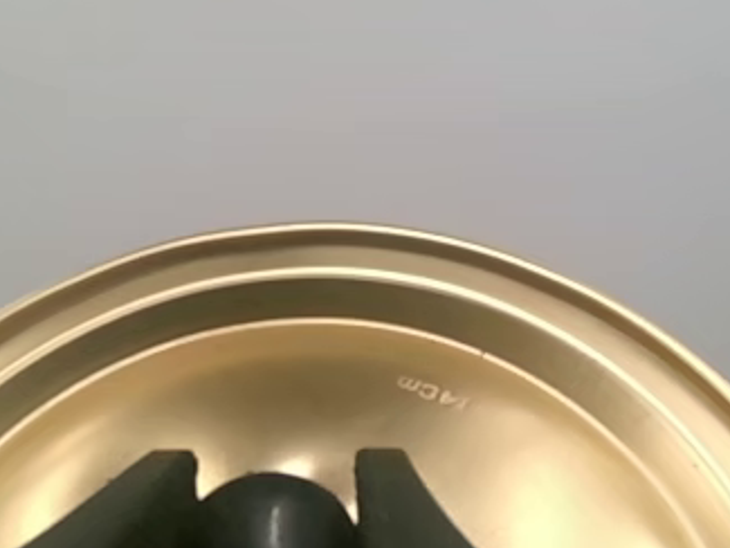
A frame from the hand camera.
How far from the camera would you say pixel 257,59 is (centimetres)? 30.7 centimetres, roughly.
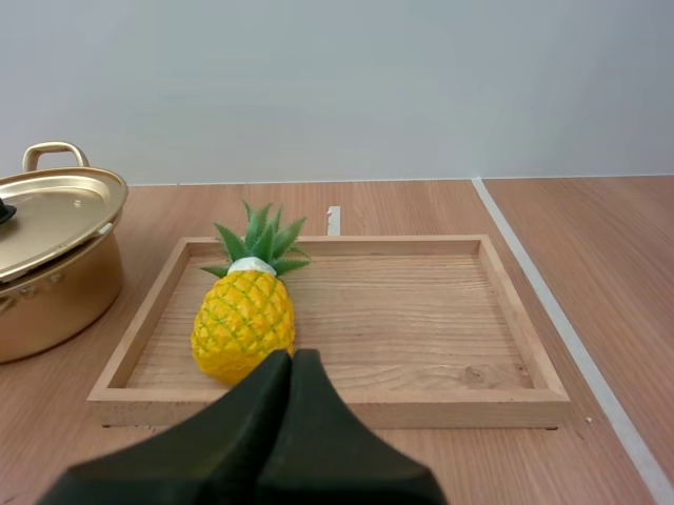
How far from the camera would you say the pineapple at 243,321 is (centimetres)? 21.5 centimetres, roughly.
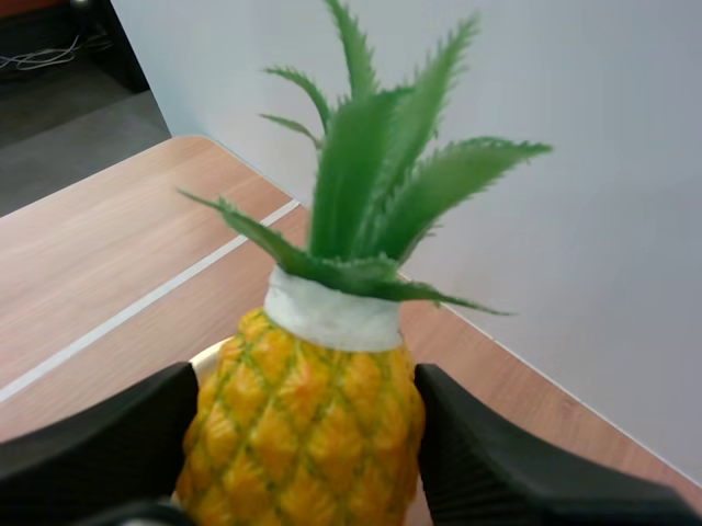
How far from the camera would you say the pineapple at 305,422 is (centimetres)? 8.3 centimetres, roughly.
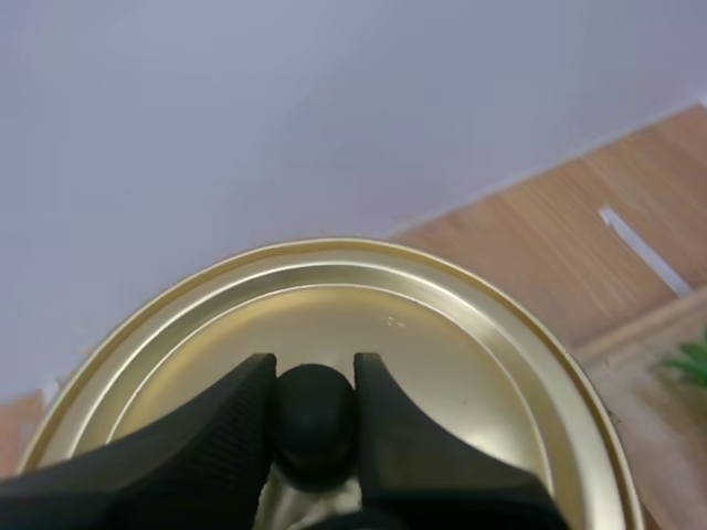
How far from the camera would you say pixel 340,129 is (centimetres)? 23.9 centimetres, roughly.
